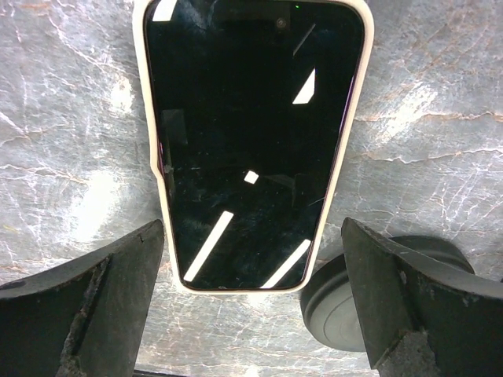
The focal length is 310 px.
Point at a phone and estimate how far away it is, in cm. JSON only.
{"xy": [252, 82], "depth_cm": 10.9}
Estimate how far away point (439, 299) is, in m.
0.071
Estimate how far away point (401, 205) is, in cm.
16.0
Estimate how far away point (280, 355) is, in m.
0.259
